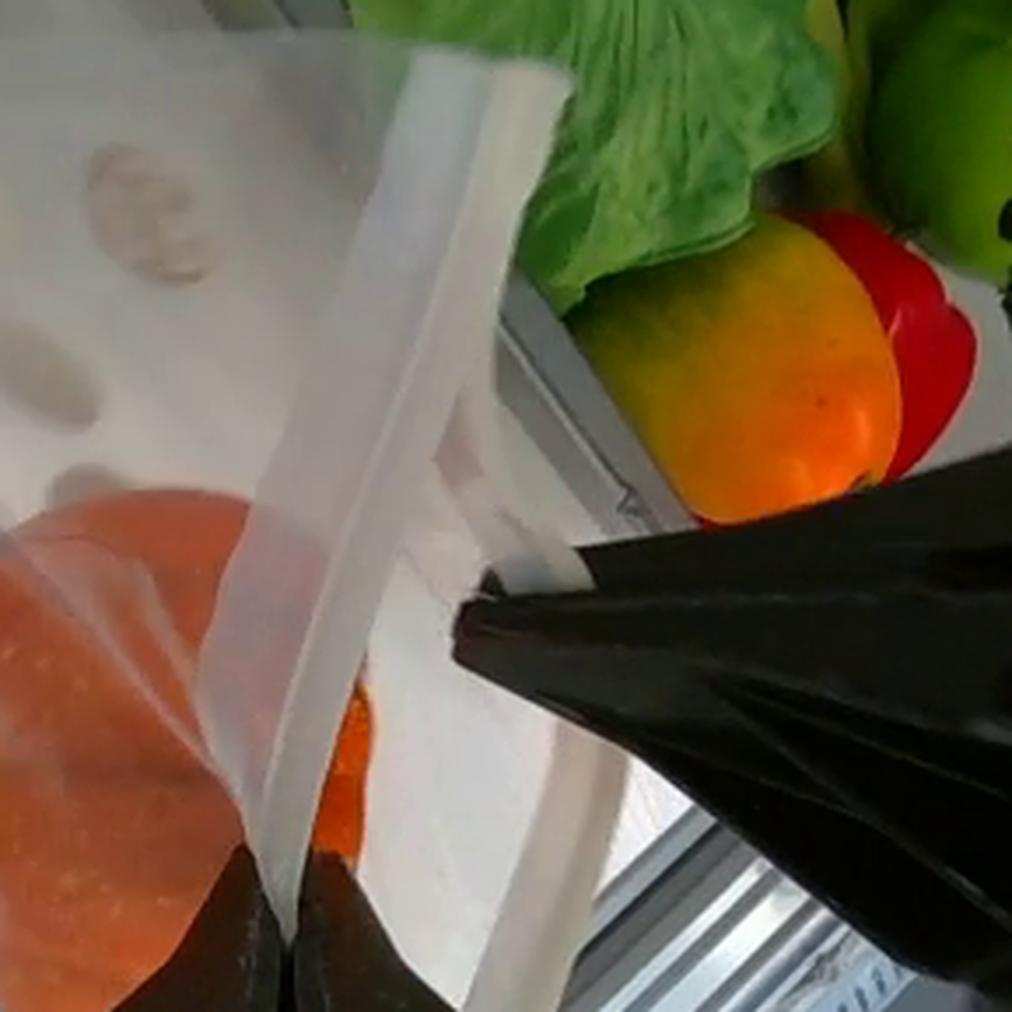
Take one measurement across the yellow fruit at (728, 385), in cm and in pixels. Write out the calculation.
Real size ≈ 5.7 cm
Endpoints: (633, 424), (880, 325)
Size in the image = √((880 - 633)² + (424 - 325)²) = 266 px
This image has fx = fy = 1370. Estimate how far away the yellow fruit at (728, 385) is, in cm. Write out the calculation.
Depth = focal length · real size / size in the image = 1370 · 5.7 / 266 = 29.4 cm
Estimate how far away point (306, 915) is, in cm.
12.1
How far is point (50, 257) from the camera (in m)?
0.314
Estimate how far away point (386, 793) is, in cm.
40.9
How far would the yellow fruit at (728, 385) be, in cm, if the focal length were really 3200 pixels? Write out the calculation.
Depth = focal length · real size / size in the image = 3200 · 5.7 / 266 = 68.6 cm
